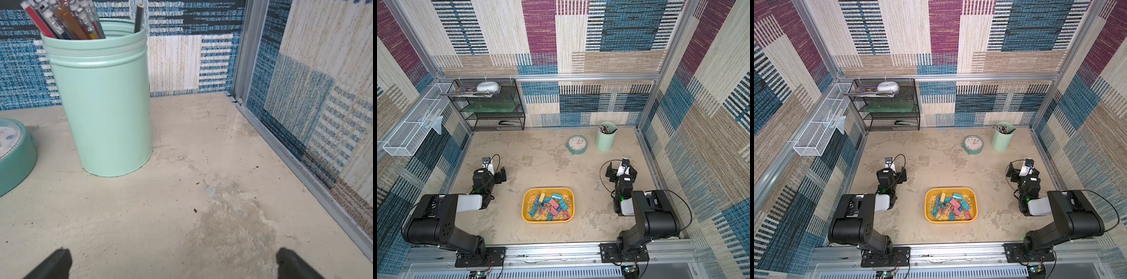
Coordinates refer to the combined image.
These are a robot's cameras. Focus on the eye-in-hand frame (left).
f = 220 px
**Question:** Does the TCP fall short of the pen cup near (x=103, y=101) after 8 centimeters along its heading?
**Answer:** Yes.

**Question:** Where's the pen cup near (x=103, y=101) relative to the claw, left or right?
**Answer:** left

